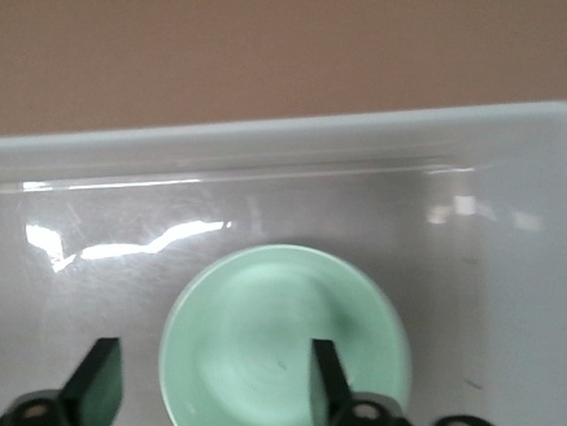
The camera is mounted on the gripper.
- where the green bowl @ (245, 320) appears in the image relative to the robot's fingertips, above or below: above
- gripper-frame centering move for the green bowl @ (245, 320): 1.0 centimeters right, then 2.1 centimeters down
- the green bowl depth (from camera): 28.6 centimeters
